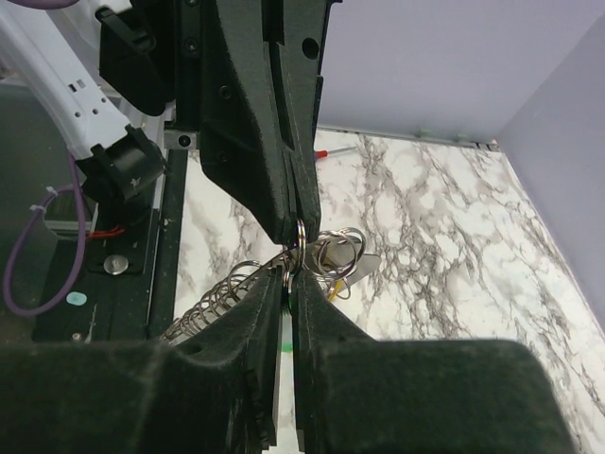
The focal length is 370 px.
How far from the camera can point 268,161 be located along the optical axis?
5.40 inches

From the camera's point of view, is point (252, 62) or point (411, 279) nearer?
point (252, 62)

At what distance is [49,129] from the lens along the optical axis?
1.931 feet

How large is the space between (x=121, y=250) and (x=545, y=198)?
0.81 metres

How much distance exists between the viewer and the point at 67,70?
1.251 ft

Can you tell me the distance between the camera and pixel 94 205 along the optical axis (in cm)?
52.8

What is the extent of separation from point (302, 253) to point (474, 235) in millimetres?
641

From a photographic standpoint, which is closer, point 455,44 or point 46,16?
point 46,16

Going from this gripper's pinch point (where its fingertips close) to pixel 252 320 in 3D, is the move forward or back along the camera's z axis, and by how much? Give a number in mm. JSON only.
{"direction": "back", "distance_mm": 57}

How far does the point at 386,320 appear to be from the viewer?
552 mm

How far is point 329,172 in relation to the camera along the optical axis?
2.261 feet

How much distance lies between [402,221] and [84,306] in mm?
508

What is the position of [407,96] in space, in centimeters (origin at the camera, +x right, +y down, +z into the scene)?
(21.6, -28.2, 77.8)

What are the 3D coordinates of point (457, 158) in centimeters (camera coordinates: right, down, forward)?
(33.1, -15.6, 80.7)

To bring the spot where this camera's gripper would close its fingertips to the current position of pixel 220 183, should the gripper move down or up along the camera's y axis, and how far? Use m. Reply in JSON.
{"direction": "up", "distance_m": 0.041}

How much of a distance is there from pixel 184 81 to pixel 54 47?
298mm

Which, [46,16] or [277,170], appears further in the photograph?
[46,16]

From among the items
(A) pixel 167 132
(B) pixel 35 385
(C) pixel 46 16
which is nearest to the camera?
(B) pixel 35 385

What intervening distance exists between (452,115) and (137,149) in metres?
0.68

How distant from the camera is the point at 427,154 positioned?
791 millimetres

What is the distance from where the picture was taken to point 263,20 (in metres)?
0.15

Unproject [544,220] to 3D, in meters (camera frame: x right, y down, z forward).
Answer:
(0.500, -0.019, 0.768)

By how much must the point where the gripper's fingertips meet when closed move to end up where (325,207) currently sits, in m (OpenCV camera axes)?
(0.041, -0.058, 0.492)

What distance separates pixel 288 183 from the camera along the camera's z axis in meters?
0.14

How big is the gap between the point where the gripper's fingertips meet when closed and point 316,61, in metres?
0.09

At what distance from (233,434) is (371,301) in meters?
0.52

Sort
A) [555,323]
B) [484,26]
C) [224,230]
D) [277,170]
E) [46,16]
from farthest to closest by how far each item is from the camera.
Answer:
[484,26] > [555,323] > [224,230] > [46,16] > [277,170]
